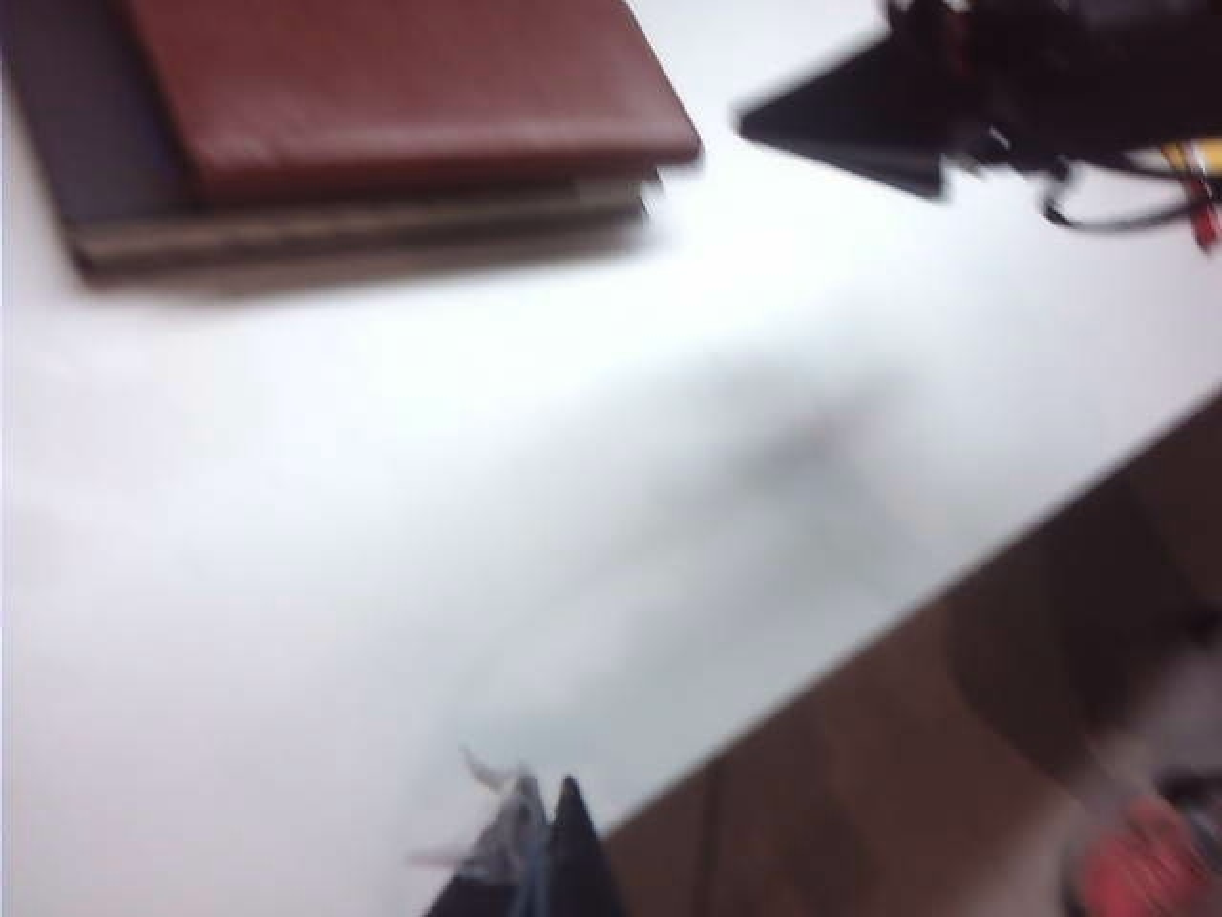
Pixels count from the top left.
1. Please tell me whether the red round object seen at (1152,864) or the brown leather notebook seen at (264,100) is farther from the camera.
Seen from the camera, of the red round object seen at (1152,864) and the brown leather notebook seen at (264,100) the further one is the red round object.
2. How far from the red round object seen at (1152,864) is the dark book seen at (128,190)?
Between the dark book seen at (128,190) and the red round object seen at (1152,864), the distance is 1.453 meters.
